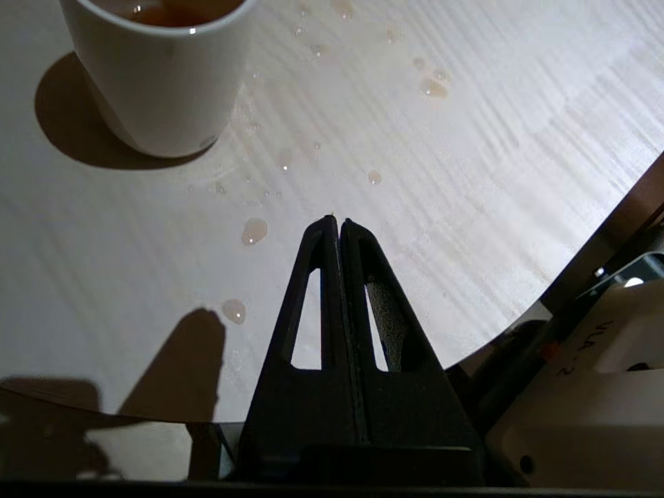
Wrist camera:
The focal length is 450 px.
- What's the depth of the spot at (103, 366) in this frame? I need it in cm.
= 21.5
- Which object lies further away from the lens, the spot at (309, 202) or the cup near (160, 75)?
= spot at (309, 202)
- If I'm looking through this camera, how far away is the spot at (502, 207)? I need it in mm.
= 312
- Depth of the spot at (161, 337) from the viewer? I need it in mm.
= 228
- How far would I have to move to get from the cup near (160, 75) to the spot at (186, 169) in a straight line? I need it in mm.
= 83
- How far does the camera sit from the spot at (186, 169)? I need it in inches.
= 10.4
